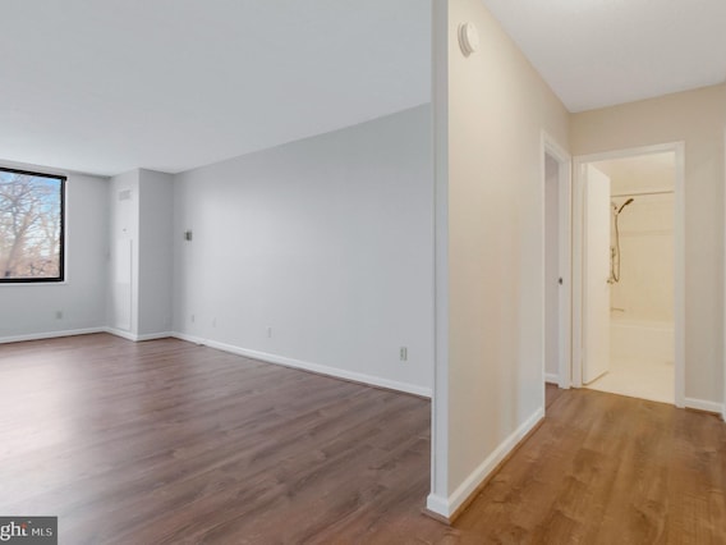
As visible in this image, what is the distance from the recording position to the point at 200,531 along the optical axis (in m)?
1.74

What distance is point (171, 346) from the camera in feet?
18.7

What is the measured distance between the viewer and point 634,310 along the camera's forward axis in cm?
620

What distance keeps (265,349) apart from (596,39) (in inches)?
170

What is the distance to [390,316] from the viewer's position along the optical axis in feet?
12.2

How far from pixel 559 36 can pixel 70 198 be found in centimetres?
700

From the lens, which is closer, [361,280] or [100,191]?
[361,280]

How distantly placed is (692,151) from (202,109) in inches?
162

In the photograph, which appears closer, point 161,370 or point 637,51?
point 637,51

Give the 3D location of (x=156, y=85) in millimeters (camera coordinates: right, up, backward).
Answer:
(-1585, 1442, -3149)

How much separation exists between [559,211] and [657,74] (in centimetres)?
122

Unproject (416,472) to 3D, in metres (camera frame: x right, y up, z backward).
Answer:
(0.29, -1.10, -2.20)

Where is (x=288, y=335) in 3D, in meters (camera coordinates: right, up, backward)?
(-0.85, -0.72, -4.62)

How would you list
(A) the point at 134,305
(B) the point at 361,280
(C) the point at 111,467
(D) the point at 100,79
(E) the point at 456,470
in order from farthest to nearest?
(A) the point at 134,305 → (B) the point at 361,280 → (D) the point at 100,79 → (C) the point at 111,467 → (E) the point at 456,470

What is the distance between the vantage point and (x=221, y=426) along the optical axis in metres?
2.88

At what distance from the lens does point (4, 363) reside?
4723mm

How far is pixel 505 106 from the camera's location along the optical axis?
7.83 ft

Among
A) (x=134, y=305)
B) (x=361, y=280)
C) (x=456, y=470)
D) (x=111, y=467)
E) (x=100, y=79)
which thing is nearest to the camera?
(x=456, y=470)

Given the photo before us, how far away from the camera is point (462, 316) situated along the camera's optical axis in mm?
1920

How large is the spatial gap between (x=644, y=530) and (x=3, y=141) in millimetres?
6611

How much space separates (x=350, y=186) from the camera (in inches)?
158

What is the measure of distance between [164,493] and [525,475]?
1.88 metres
